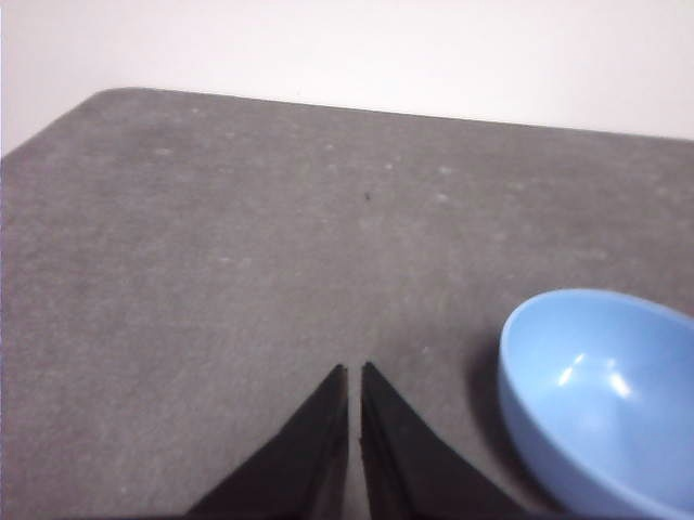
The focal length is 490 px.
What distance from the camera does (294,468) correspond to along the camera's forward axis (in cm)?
7.7

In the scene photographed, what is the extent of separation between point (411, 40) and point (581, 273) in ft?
1.37

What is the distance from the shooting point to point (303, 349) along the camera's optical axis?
0.30 metres

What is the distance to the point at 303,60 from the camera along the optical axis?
67.2cm

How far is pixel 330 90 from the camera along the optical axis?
696 mm

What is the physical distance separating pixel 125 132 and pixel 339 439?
0.54m

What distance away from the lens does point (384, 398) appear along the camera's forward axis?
0.332 ft

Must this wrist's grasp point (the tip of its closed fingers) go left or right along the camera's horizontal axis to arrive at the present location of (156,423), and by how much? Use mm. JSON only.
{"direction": "left", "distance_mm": 99}

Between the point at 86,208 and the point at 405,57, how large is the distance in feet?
1.51

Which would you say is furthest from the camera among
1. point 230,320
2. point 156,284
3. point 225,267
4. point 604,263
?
point 604,263

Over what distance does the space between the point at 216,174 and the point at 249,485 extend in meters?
0.45

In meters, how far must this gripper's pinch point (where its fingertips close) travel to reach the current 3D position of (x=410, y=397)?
0.16

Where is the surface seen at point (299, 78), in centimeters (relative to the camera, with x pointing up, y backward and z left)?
(25.3, -68.4, 7.7)

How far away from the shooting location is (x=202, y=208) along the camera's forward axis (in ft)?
1.40

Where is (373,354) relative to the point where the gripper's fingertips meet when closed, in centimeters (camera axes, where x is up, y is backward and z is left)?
(-2.8, -17.7, -1.0)

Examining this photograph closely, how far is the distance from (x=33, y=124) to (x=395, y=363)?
0.68 metres

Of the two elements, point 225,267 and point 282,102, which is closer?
point 225,267

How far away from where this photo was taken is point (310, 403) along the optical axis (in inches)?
3.94

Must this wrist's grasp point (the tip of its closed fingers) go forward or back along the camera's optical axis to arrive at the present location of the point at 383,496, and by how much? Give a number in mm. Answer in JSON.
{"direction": "back", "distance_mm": 35}

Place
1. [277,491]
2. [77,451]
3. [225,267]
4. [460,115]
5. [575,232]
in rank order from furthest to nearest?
[460,115] → [575,232] → [225,267] → [77,451] → [277,491]

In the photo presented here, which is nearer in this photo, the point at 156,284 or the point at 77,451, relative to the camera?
the point at 77,451

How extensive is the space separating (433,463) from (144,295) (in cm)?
28.8

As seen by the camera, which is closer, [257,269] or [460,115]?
[257,269]

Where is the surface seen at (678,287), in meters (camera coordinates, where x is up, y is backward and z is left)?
(-0.022, -0.403, -0.263)

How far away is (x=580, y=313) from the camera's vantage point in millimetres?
286

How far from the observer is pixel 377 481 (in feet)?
0.31

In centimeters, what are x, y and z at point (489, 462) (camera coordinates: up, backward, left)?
(-10.1, -24.8, -6.7)
